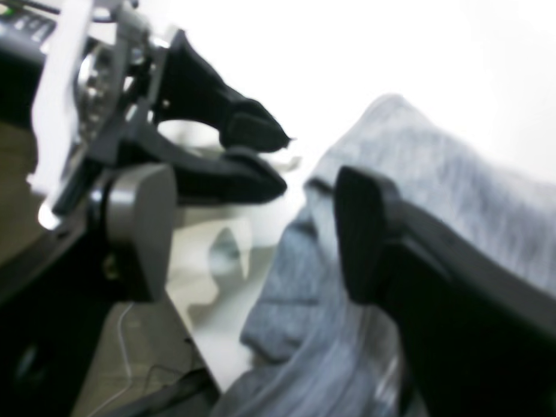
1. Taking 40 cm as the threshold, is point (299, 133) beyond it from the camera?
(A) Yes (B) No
(B) No
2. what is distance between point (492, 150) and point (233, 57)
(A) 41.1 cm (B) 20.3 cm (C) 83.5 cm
(B) 20.3 cm
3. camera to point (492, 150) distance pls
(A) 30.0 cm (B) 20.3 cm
(B) 20.3 cm
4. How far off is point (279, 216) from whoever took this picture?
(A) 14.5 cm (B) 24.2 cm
(B) 24.2 cm
